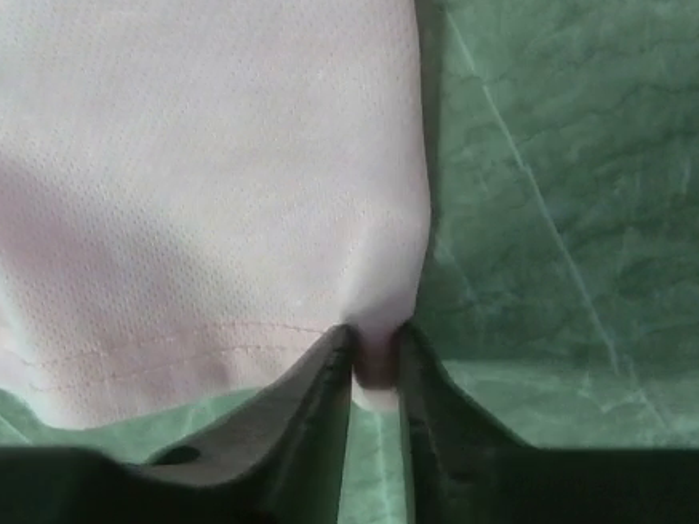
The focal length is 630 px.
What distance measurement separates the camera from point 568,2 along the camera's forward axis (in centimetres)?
9.9

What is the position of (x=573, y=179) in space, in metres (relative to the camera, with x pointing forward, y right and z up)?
(0.115, 0.042, 0.015)

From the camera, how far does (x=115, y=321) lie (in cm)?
15.3

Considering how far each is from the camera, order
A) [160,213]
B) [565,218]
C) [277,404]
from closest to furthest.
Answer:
[277,404] < [565,218] < [160,213]

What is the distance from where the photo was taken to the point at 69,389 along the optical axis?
0.156 meters

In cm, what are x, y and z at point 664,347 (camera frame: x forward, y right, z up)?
(12.9, 6.7, -1.8)

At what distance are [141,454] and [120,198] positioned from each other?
110 mm

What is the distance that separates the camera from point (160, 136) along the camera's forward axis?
13.1 cm

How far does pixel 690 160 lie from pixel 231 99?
0.278 feet

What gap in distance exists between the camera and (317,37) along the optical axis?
110 mm

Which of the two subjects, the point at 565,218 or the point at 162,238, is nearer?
the point at 565,218

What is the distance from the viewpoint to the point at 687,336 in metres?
0.126

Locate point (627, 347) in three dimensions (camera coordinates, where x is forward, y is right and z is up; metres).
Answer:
(0.132, 0.060, -0.019)

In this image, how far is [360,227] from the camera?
0.430 feet

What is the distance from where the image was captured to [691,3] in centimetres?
9.3

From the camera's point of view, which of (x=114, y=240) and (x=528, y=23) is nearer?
(x=528, y=23)

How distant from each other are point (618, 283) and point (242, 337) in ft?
0.289

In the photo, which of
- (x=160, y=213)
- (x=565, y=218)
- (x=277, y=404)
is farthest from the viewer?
(x=160, y=213)

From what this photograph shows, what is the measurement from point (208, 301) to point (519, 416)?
0.265 ft

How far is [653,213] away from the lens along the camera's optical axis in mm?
114

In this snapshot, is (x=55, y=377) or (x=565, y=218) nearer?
(x=565, y=218)

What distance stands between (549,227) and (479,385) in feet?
0.157

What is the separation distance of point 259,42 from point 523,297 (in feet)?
0.242
